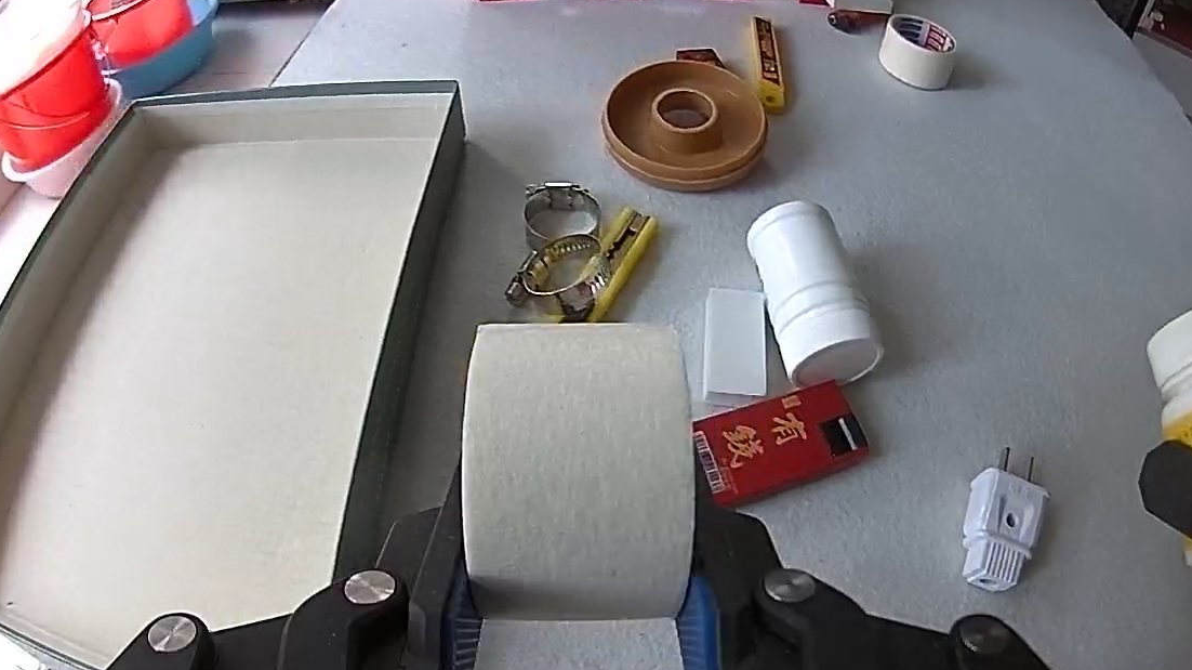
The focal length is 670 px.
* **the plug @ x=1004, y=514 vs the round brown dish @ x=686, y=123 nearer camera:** the plug
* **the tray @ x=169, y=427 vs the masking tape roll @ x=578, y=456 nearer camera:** the masking tape roll
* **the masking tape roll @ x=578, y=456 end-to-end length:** 0.041 m
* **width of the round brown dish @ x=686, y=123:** 0.083 m
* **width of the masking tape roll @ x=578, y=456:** 0.029 m
